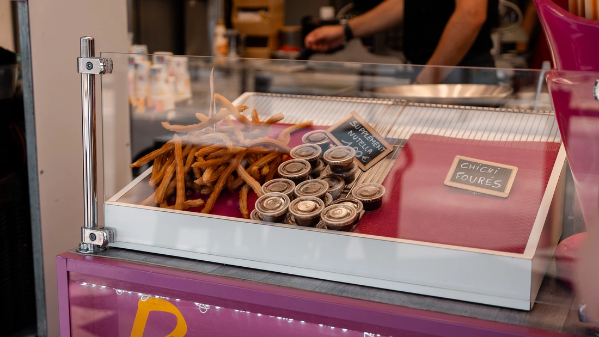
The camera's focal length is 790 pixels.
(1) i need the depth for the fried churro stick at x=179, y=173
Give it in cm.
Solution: 159 cm
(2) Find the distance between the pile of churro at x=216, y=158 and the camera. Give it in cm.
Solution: 158 cm
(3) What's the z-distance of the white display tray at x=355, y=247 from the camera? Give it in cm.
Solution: 140 cm
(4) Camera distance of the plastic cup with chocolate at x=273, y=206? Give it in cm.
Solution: 147 cm
